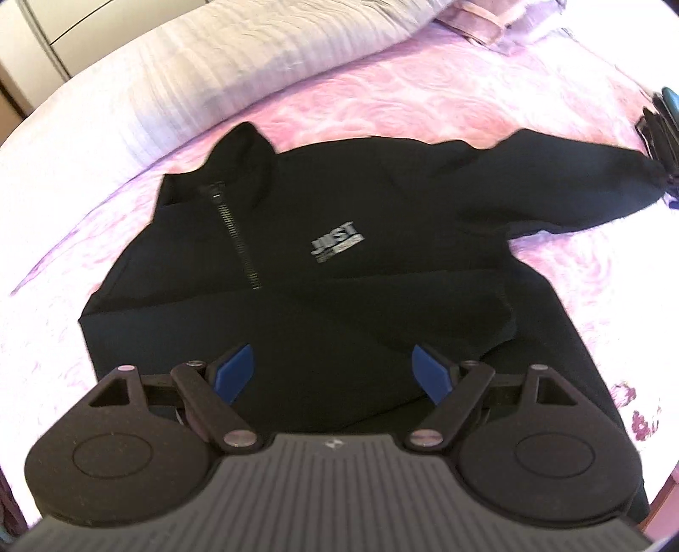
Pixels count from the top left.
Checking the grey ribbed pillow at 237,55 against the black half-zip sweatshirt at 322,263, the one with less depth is the black half-zip sweatshirt.
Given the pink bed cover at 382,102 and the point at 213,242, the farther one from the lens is the pink bed cover at 382,102.
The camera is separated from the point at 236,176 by 0.375 metres.
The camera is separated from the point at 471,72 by 0.436 metres.
